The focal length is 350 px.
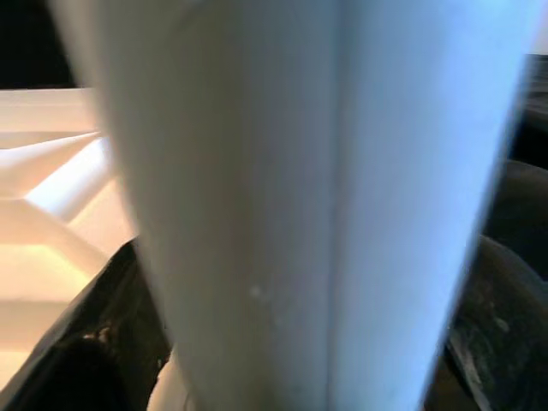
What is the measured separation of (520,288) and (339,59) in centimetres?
5.0

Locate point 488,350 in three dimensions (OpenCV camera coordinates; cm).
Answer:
(4.0, 2.8, 6.4)

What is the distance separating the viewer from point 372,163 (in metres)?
0.044

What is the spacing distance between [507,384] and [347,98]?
0.190ft

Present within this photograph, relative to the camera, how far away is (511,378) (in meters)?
0.060

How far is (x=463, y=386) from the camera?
2.94 inches

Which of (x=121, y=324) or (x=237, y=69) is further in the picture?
(x=121, y=324)

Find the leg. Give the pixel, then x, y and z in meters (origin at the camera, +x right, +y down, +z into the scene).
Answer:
(308, 205), at (0.004, 0.000, 0.043)

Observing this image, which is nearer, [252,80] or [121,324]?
[252,80]

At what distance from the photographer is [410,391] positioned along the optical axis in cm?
6.7

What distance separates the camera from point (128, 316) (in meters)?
0.063

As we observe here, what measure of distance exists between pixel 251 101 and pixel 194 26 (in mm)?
11

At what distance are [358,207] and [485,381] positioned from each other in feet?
0.157

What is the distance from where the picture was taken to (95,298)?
0.062m

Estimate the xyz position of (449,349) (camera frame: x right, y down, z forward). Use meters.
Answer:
(0.036, 0.030, 0.070)

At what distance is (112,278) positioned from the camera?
0.206 ft

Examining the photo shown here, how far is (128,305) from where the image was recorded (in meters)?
0.063
